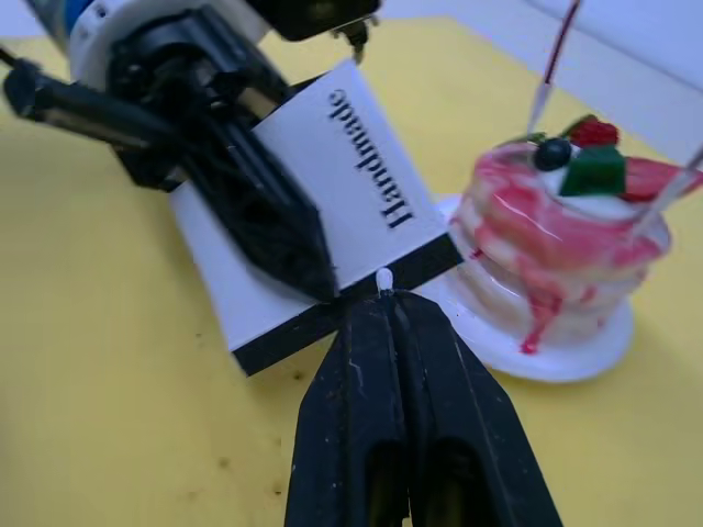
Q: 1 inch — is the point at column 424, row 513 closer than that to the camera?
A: Nope
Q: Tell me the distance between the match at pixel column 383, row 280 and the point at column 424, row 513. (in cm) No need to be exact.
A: 6 centimetres
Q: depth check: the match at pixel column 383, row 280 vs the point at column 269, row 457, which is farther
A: The point at column 269, row 457
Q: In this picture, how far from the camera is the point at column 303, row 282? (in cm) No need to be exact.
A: 13 centimetres
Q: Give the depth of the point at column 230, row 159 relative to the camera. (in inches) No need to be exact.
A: 5 inches
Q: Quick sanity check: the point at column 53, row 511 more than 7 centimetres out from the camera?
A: Yep
